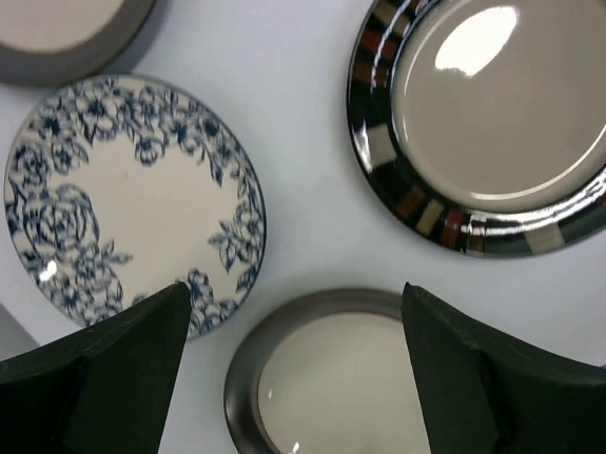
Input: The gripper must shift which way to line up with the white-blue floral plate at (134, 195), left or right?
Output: left
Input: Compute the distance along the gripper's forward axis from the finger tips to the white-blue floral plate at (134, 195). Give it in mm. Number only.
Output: 165
